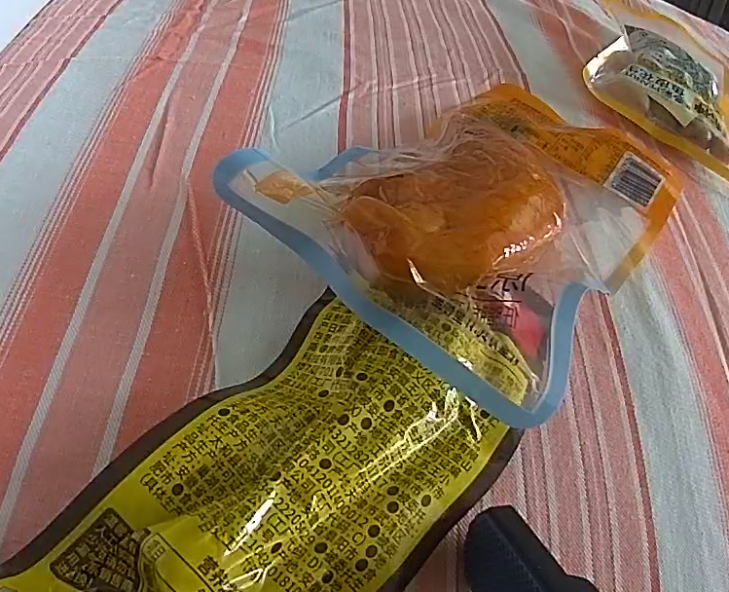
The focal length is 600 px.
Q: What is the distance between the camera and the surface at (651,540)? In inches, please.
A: 5.0 inches.
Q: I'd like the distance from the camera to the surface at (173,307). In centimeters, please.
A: 14.2 centimeters.
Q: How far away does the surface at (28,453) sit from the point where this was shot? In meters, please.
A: 0.109 meters.
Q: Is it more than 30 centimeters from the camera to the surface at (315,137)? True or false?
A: False.
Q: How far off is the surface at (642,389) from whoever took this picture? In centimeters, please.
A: 15.7 centimeters.
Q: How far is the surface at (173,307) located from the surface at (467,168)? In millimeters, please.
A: 81 millimeters.
